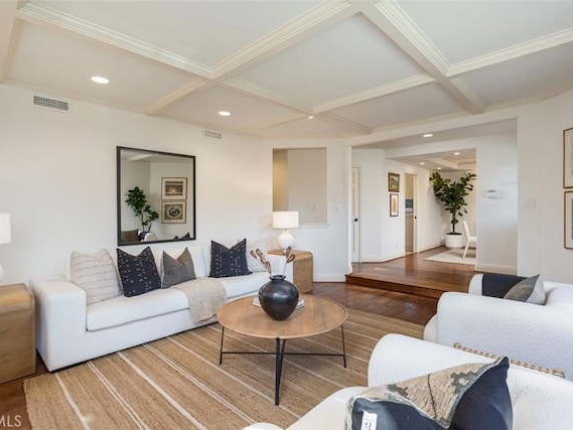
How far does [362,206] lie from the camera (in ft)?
21.8

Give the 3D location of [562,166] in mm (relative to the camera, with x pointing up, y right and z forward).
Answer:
(527, 3008, 3346)

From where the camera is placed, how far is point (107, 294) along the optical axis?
2870mm

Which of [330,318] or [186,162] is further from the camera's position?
[186,162]

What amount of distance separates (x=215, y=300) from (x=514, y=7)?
340 centimetres

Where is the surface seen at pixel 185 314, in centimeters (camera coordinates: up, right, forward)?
(-102, -103, 316)

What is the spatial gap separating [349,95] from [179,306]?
9.32ft

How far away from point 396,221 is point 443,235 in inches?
125

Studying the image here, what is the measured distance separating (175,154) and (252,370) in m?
2.89

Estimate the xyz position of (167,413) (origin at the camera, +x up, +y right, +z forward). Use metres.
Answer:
(-1.24, -0.74, 1.93)

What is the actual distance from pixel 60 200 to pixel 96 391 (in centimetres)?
203

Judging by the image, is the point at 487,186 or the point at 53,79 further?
the point at 487,186

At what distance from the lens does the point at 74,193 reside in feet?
10.9

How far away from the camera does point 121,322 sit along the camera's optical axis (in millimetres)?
2703

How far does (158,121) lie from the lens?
3989 mm

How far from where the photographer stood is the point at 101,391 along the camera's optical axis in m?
2.16

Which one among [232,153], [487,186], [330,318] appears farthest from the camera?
[487,186]

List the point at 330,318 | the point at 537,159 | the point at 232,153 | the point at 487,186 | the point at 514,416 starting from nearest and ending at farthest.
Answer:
the point at 514,416
the point at 330,318
the point at 537,159
the point at 232,153
the point at 487,186

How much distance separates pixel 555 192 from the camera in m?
3.44

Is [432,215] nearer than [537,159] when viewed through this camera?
No

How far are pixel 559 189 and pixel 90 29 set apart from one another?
463cm

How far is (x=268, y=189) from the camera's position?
5.30m

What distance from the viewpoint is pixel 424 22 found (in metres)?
2.06
